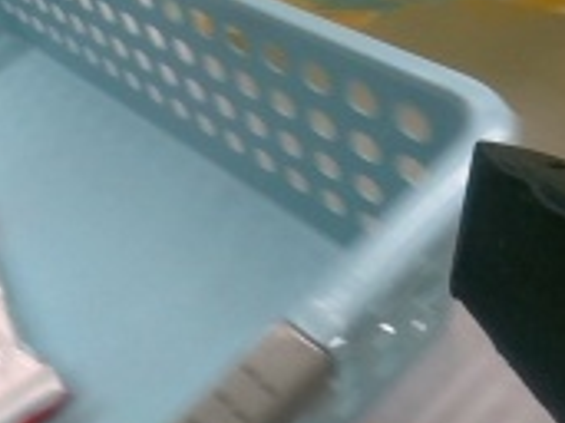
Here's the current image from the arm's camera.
In the depth comparison of pixel [249, 305] and pixel [335, 34], the closer one is pixel [335, 34].
From the camera, pixel [104, 252] is more distant than pixel [365, 57] by 81 millimetres.
A string stretched from pixel [335, 34] to pixel [249, 282] would measure 89 millimetres.
The distance separating pixel [104, 252] and pixel [249, 305] is roughly 59 millimetres.
